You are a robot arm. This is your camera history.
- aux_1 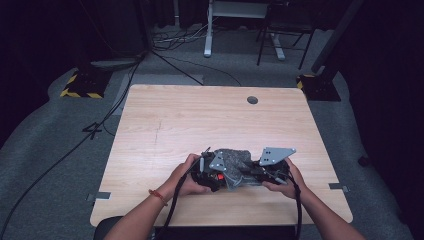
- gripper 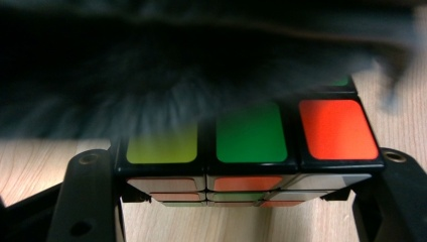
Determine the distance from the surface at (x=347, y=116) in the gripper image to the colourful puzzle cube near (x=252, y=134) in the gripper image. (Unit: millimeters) ~32 millimeters
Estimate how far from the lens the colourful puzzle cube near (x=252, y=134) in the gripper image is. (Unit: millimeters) I'd estimate 68 millimeters.
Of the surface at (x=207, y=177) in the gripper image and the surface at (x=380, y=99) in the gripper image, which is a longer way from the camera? It would be the surface at (x=380, y=99) in the gripper image.
